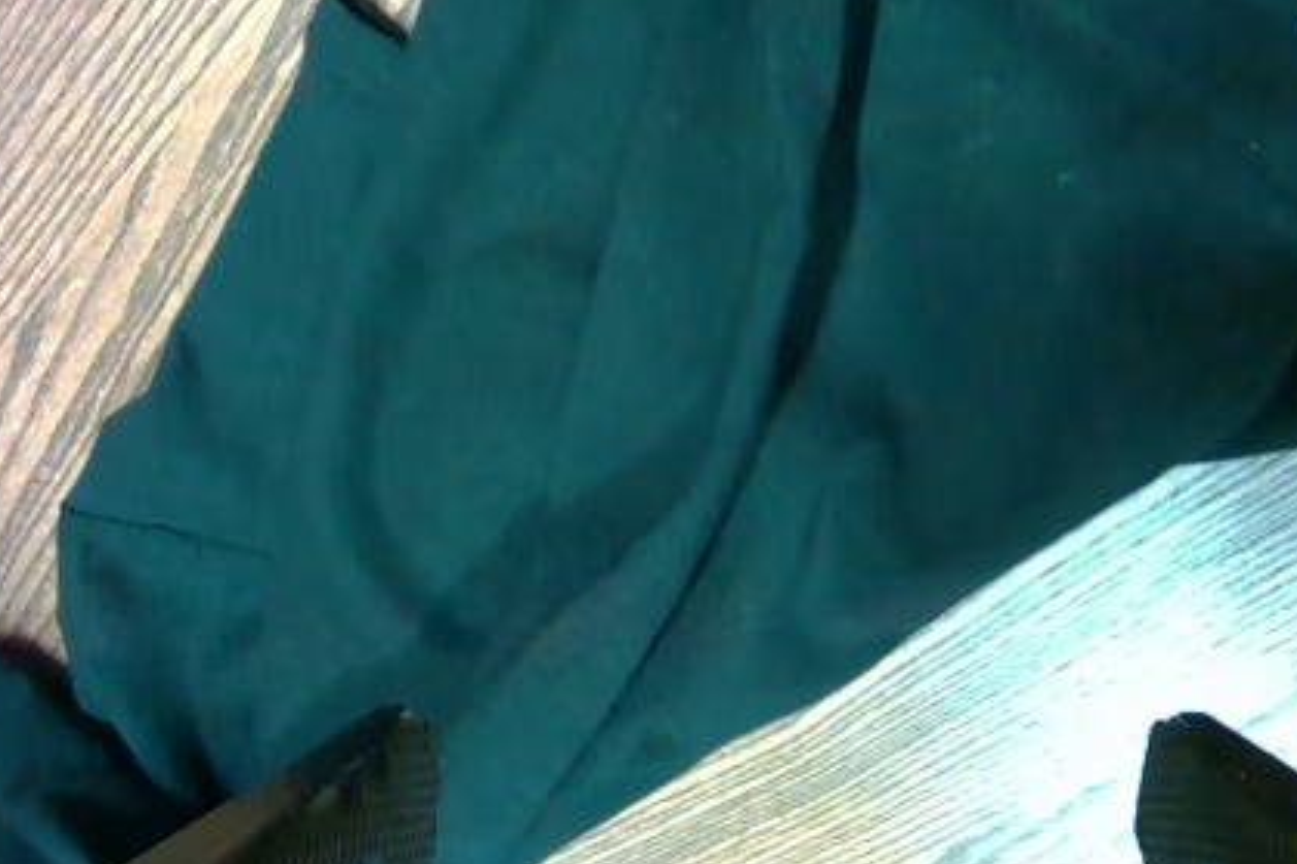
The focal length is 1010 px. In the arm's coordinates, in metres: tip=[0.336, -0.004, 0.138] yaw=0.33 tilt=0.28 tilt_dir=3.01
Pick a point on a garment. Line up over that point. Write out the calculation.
Garment: pixel (846, 218)
Spot straight below the gripper: (950, 368)
Offset right in the image ≈ -0.025 m
Offset up in the image ≈ 0.032 m
Image right, in the arm's axes = (cos(yaw), sin(yaw)) = (cos(0.33), sin(0.33)) = (0.946, 0.324)
Image up, in the arm's axes = (-sin(yaw), cos(yaw)) = (-0.324, 0.946)
Move = offset right × image right + offset up × image up = -0.025 × (0.946, 0.324) + 0.032 × (-0.324, 0.946) = (-0.034, 0.022) m
Goal = tip + move = (0.336, -0.004) + (-0.034, 0.022) = (0.302, 0.018) m
Length of the move = √((-0.034)² + 0.022²) = 0.040 m
Lined up already (within 0.02 m)? 0.040 ≥ 0.02, so no
